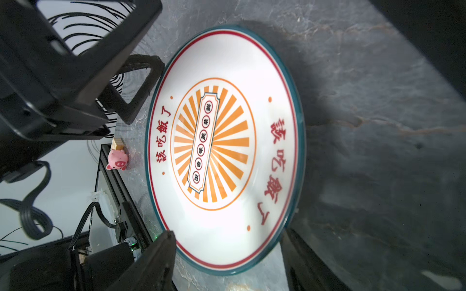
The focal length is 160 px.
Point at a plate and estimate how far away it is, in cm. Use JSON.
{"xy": [225, 135], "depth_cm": 14.7}
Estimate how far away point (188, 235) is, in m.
0.157
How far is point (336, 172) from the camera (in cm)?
9.8
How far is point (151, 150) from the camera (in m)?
0.202
